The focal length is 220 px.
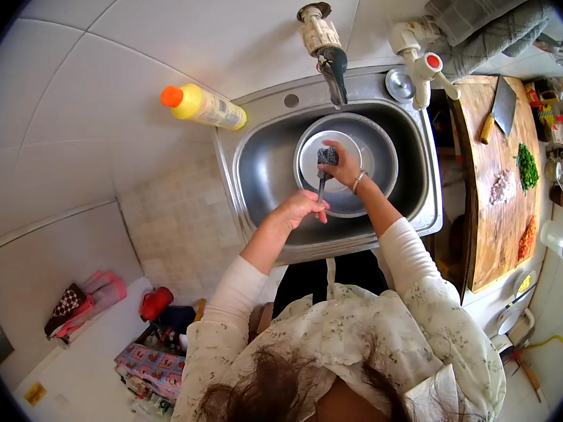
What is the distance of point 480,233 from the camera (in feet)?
1.427

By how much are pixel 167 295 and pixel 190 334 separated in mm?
1572

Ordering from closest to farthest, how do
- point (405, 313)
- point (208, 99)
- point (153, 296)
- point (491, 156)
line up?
point (405, 313)
point (208, 99)
point (491, 156)
point (153, 296)

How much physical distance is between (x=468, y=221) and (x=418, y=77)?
53.8cm

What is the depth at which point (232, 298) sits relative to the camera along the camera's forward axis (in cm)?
34.7

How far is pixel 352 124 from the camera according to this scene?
48.8 centimetres

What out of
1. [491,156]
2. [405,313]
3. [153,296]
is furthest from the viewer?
[153,296]

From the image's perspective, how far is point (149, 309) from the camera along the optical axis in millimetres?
1264

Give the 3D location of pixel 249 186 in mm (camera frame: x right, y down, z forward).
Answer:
(-82, -62, 549)

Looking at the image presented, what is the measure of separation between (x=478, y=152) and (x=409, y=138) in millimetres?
239

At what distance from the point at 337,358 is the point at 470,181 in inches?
22.82

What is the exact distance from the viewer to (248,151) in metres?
0.524

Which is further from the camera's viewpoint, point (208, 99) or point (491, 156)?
point (491, 156)

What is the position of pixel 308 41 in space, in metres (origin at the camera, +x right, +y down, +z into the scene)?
(0.027, -0.184, 0.182)

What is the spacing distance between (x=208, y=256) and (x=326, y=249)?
119.8cm

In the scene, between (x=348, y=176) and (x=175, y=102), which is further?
(x=348, y=176)

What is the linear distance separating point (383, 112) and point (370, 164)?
157 millimetres

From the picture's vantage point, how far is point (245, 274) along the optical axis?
0.364 meters

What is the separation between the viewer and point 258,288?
14.99 inches

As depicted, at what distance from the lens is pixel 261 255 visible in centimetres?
38.3

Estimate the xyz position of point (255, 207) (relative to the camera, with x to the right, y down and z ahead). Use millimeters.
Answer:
(-69, -10, 562)

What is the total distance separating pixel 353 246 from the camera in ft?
1.573

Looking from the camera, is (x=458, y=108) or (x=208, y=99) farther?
(x=458, y=108)
